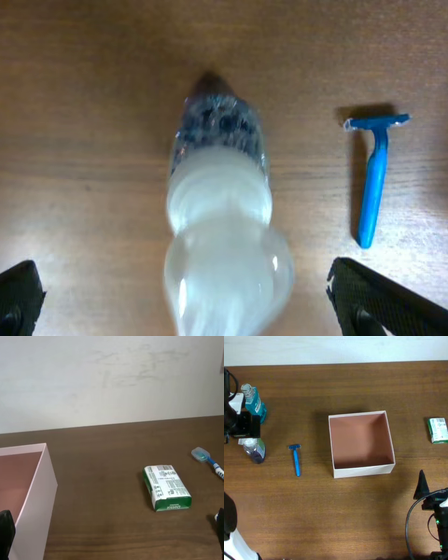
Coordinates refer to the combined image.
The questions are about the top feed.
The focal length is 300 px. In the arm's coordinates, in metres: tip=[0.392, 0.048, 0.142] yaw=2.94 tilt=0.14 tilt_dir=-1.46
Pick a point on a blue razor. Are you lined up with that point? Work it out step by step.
Blue razor: pixel (371, 177)
Going straight down, the gripper lands at: (197, 150)
Gap right in the picture ≈ 0.133 m
Gap up in the picture ≈ -0.015 m
Picture right, in the arm's axes = (cos(yaw), sin(yaw)) = (cos(2.94), sin(2.94)) = (-0.980, 0.200)
Picture up, in the arm's axes = (-sin(yaw), cos(yaw)) = (-0.200, -0.980)
Move = gap right × picture right + gap up × picture up = 0.133 × (-0.980, 0.200) + (-0.015) × (-0.200, -0.980) = (-0.127, 0.041) m
Goal = tip + move = (0.392, 0.048) + (-0.127, 0.041) = (0.265, 0.089) m
Length of the move = √((-0.127)² + 0.041²) = 0.133 m
Lined up (within 0.02 m)? 0.133 ≥ 0.02, so no
